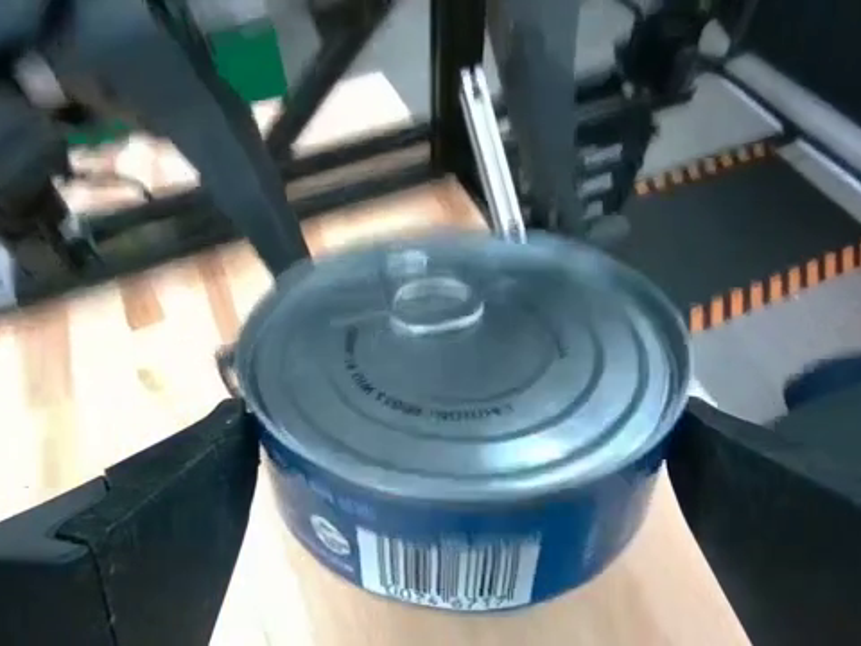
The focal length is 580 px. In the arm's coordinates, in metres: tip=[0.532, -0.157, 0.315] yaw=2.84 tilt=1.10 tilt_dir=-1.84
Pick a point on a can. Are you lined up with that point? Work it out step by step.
Can: pixel (460, 361)
Spot straight below the gripper: (461, 429)
Gap right in the picture ~ 0.000 m
Gap up in the picture ~ 0.003 m
Picture right, in the arm's axes = (cos(yaw), sin(yaw)) = (cos(2.84), sin(2.84)) = (-0.955, 0.297)
Picture up, in the arm's axes = (-sin(yaw), cos(yaw)) = (-0.297, -0.955)
Move = gap right * picture right + gap up * picture up = 0.000 * (-0.955, 0.297) + 0.003 * (-0.297, -0.955) = (-0.001, -0.003) m
Goal = tip + move = (0.532, -0.157) + (-0.001, -0.003) = (0.531, -0.160) m
Distance to move = sqrt((-0.001)**2 + (-0.003)**2) = 0.003 m
Lined up (within 0.02 m)? 0.003 < 0.02, so yes
